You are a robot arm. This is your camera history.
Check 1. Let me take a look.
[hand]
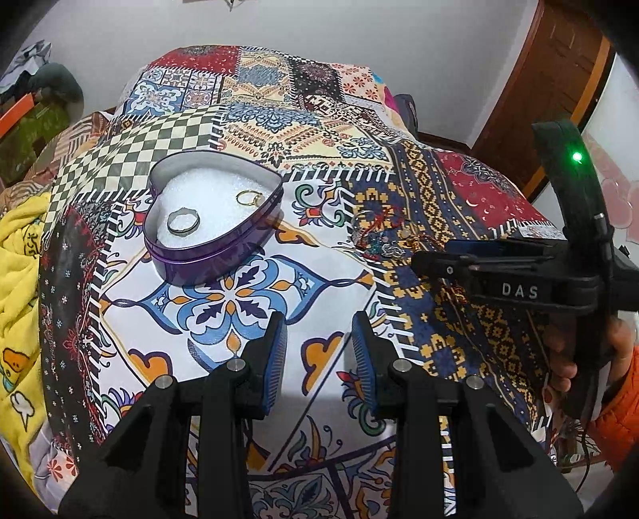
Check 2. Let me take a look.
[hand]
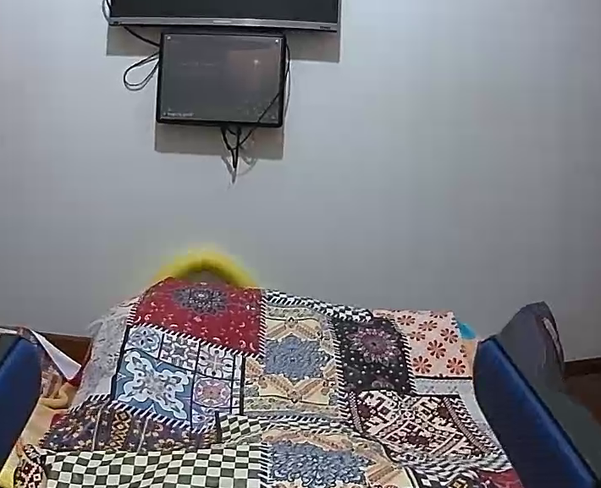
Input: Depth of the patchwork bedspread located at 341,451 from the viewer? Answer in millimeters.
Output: 635 millimeters
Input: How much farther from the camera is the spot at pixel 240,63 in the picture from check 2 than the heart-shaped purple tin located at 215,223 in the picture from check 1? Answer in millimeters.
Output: 1386 millimeters
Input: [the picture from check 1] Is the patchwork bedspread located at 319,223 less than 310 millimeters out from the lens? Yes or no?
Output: yes
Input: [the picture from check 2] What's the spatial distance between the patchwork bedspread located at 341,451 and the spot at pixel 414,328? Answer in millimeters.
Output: 480 millimeters
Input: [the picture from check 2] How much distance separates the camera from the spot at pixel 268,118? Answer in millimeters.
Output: 1573 millimeters
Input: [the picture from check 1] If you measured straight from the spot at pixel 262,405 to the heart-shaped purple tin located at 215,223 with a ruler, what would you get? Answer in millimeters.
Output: 110 millimeters
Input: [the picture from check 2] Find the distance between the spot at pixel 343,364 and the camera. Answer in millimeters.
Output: 946 millimeters
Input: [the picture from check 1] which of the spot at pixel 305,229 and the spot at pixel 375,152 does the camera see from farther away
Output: the spot at pixel 375,152
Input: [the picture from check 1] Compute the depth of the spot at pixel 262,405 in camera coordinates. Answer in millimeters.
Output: 66 millimeters
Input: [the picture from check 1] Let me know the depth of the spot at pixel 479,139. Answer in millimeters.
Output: 1633 millimeters
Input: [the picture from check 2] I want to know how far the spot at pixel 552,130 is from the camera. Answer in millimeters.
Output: 1745 millimeters
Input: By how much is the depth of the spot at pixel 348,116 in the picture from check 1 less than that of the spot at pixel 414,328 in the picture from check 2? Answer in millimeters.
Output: 561 millimeters
